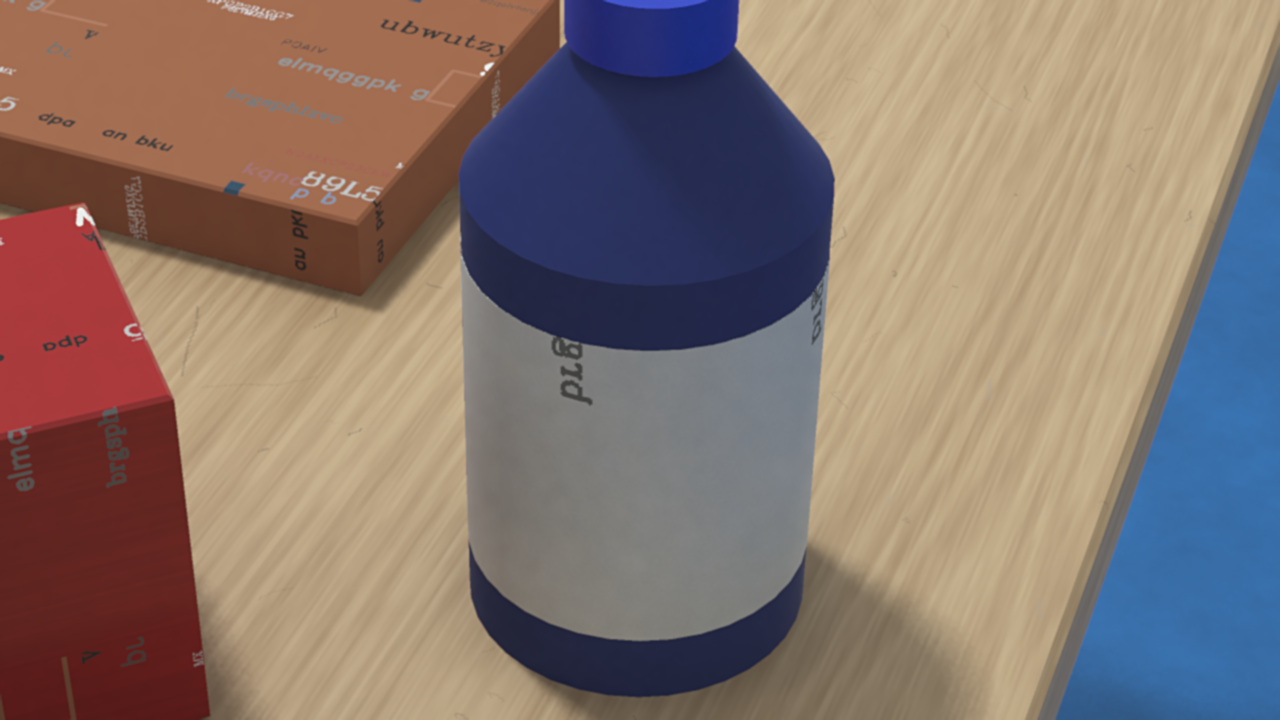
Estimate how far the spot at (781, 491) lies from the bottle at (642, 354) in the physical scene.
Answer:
about 5.0 cm
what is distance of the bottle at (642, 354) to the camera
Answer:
about 44.0 cm
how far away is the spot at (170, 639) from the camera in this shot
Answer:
about 46.7 cm
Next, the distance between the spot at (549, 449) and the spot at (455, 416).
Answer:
about 10.2 cm
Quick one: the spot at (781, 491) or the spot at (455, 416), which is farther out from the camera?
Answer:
the spot at (455, 416)
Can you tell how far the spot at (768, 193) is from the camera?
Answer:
about 43.9 cm
